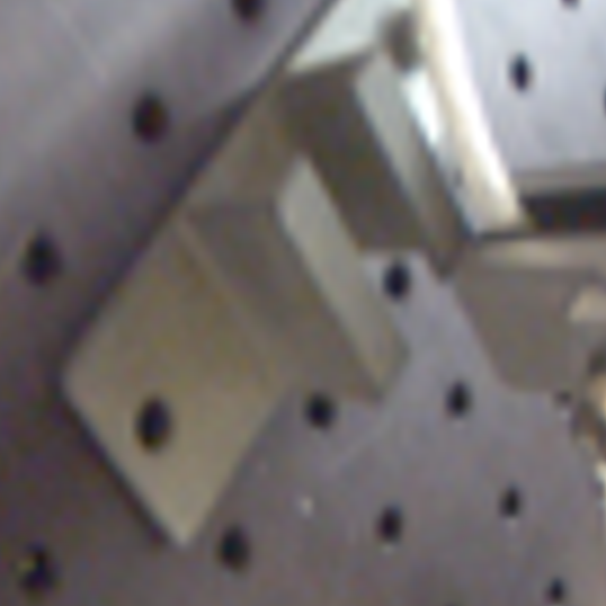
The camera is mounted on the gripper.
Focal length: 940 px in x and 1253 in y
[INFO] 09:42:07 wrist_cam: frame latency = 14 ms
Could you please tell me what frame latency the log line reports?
The log line reports a frame latency of 14 ms.
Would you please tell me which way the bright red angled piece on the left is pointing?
It's greyish-beige, not red.
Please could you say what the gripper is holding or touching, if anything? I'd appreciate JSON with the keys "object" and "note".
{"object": null, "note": "can't tell, as no gripper is clearly identifiable"}
What's the distance to the spot at [262, 298] from the camera position? A rough figure will do. Reply in plain English.
Measured from the camera, the spot at [262, 298] is 14 cm away.
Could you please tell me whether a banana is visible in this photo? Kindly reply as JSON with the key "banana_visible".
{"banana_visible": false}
what is distance of the surface at [245, 138] to the camera
A rough figure will do. Reply in plain English.
From the lens, the surface at [245, 138] is about 15 cm away.
What is the depth value of the surface at [84, 262]? A rough figure will do. Reply in plain English.
The z-distance from the camera to the surface at [84, 262] is 14 cm.
So how far away from us is the surface at [369, 22] in this picture? A rough figure will do. Reply in plain English.
The camera is separated from the surface at [369, 22] by 16 cm.
